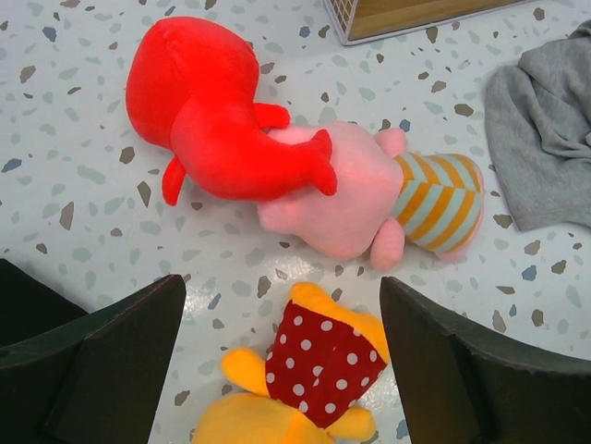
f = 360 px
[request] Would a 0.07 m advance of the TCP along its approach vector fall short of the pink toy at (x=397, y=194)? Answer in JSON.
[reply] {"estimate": true}
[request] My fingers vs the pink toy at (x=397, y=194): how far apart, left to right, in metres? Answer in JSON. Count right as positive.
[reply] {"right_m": 0.085}
